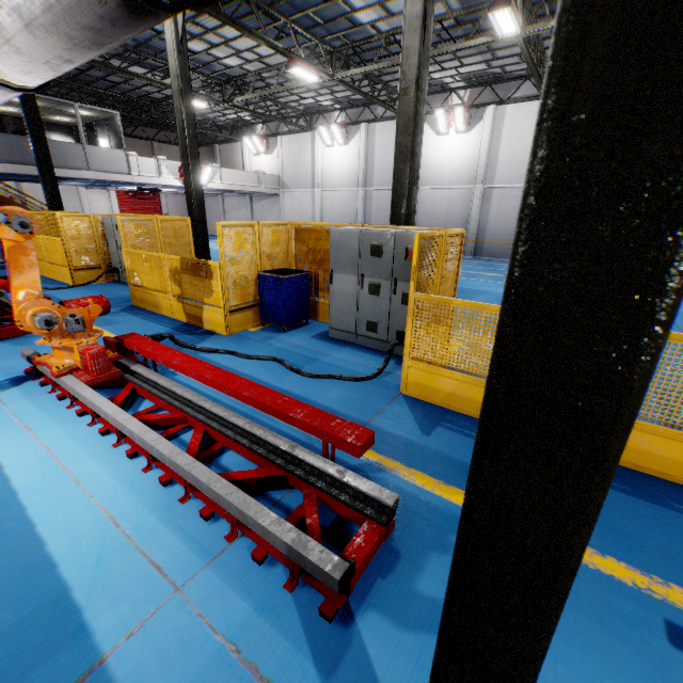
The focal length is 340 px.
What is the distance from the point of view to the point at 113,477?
3.33 metres

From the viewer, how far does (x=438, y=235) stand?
479 cm

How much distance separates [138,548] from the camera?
2.64 m

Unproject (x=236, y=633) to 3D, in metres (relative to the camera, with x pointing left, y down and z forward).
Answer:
(0.65, 1.82, 2.12)

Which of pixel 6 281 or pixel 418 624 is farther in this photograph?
pixel 6 281

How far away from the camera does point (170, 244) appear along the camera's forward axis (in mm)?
9766

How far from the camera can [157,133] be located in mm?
30562

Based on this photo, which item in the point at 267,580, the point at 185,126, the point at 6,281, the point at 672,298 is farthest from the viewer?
the point at 185,126

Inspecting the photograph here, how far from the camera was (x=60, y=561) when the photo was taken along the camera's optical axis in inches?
99.5

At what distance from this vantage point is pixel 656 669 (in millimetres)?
2002

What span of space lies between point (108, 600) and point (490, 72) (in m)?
23.0

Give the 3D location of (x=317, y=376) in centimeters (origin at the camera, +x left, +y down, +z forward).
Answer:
(38, 55, 538)

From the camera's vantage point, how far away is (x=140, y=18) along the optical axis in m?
1.47

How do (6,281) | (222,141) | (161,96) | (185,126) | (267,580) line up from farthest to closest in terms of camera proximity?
(222,141) > (161,96) > (185,126) > (6,281) > (267,580)

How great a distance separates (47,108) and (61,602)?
24.3 meters

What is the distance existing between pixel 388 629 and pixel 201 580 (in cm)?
133

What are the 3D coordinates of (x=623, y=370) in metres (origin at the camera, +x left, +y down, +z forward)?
(-0.37, 0.04, 0.44)

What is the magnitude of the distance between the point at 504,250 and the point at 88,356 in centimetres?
2098

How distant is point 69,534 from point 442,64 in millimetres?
21267

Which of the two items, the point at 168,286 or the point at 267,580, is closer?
the point at 267,580

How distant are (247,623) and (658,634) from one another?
2622mm

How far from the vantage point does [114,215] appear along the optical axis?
11.9 meters
